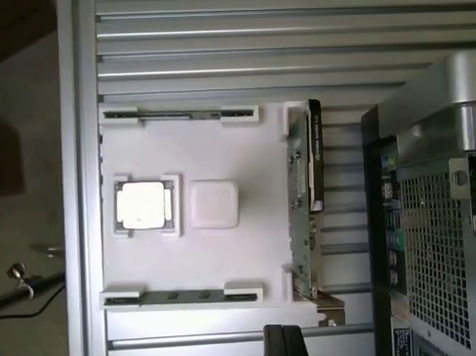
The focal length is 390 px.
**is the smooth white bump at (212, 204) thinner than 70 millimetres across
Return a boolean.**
true

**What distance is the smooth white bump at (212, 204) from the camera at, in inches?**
8.9 inches

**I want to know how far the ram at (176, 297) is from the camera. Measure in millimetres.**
351 millimetres

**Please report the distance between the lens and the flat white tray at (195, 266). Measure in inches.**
14.4 inches

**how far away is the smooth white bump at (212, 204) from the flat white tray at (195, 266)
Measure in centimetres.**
15.6 centimetres

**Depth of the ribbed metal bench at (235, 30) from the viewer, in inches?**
15.2 inches

